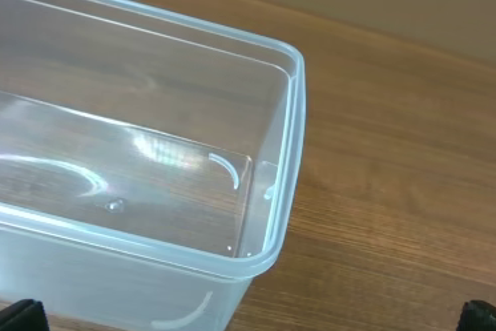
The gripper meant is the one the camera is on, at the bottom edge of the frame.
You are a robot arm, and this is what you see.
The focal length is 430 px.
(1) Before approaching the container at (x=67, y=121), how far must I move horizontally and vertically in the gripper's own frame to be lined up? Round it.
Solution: left 15 centimeters, down 4 centimeters
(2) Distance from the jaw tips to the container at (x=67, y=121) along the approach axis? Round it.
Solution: approx. 25 centimeters
